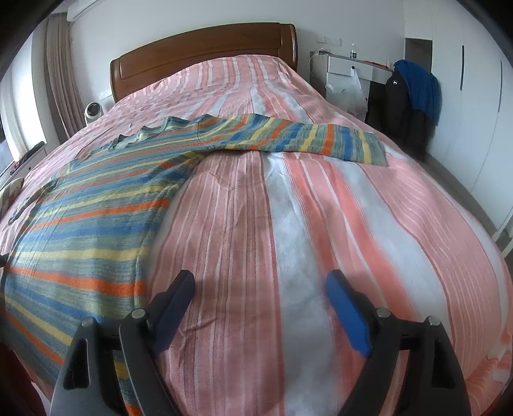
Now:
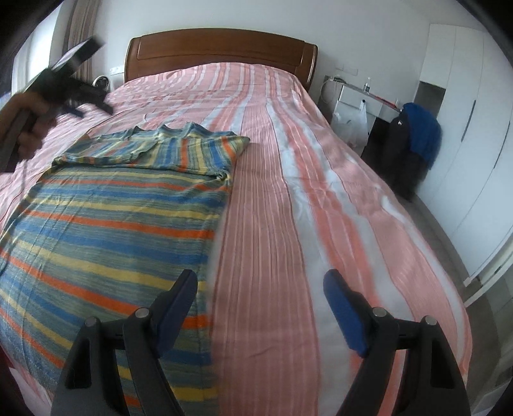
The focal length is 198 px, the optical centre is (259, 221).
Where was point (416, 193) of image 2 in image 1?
[429, 152]
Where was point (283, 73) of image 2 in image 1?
[266, 57]
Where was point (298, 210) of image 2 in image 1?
[270, 166]
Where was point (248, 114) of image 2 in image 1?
[229, 99]
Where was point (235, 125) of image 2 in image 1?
[214, 110]
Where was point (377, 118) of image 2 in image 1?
[371, 82]
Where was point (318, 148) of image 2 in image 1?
[299, 110]
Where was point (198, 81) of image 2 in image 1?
[185, 84]
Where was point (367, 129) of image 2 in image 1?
[363, 94]
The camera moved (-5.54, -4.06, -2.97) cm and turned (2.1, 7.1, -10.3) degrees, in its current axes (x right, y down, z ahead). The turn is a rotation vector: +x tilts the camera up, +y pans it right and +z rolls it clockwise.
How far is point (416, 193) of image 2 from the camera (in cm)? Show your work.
Same point in image 1: (429, 152)
Lens distortion: too large to triangulate
Depth by eye ≈ 153.7 cm
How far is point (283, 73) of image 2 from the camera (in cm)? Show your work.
Same point in image 1: (266, 57)
Lens distortion: too large to triangulate
Depth by eye ≈ 121.0 cm
